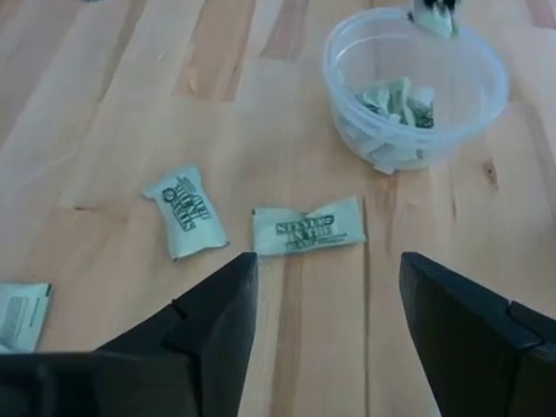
Input: please estimate depth for the point at [279, 407]
A. 0.18 m B. 0.09 m
Output: A.
Input: How far does the point at [94, 240] lie from the point of view of this shot?
A. 0.22 m B. 0.84 m C. 0.43 m
Output: A.
Input: How far back from the lens is the point at [543, 185]?
A. 0.78 m B. 0.25 m C. 0.44 m
Output: B.
Input: farther from camera: the point at [26, 186] or the point at [517, 390]?
A. the point at [517, 390] B. the point at [26, 186]
Output: B.
